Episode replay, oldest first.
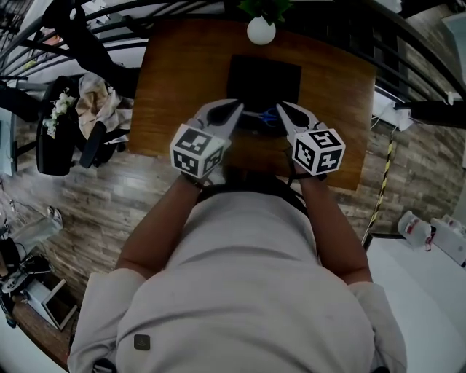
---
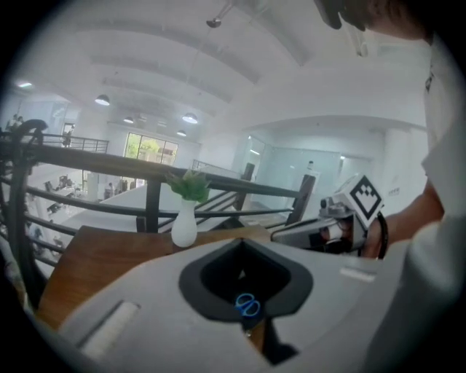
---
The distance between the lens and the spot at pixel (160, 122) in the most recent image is fifteen feet.
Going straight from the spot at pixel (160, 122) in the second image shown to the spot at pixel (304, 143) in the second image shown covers twenty-two feet.
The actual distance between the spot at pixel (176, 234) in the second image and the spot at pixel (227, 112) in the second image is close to fifteen feet.
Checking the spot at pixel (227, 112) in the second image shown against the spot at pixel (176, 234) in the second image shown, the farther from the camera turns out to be the spot at pixel (227, 112) in the second image shown.
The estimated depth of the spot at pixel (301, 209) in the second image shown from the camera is five feet.
